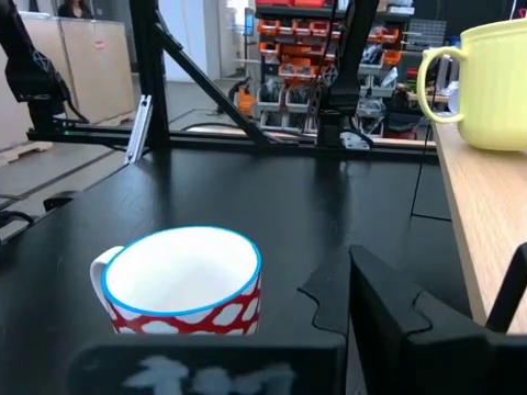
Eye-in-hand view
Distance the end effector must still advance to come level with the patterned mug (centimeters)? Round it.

The patterned mug is 9 cm ahead.

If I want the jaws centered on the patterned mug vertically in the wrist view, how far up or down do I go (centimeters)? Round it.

Target offset 7 cm down.

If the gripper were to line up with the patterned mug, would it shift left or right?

Left, as far as I can tell.

